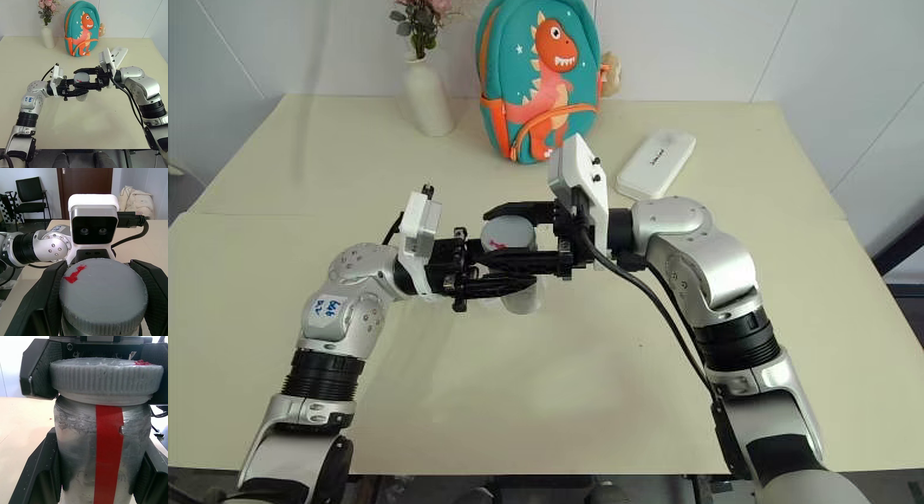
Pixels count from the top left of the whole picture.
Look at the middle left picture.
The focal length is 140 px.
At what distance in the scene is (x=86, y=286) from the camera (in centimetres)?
7.4

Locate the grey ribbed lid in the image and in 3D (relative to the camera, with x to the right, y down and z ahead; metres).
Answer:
[103,297], at (0.010, 0.023, 0.068)

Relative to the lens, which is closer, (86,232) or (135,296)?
(135,296)

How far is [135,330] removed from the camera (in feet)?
0.220

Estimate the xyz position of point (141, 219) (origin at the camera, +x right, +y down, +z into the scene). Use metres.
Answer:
(0.060, -0.034, 0.142)

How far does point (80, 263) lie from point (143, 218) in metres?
0.093

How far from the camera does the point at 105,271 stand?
83 millimetres

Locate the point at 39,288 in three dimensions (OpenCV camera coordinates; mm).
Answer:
(-21, 17, 67)

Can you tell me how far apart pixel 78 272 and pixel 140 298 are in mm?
36

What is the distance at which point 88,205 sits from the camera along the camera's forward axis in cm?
11.9

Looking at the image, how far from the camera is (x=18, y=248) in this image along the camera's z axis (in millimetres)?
233

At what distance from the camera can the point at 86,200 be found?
121 mm

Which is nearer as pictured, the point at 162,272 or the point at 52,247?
the point at 162,272

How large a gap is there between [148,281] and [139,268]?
0.041ft

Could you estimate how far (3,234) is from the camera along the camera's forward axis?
0.253 metres

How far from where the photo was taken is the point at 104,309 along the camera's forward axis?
0.064m

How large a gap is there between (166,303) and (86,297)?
0.119ft

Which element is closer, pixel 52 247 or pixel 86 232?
pixel 86 232
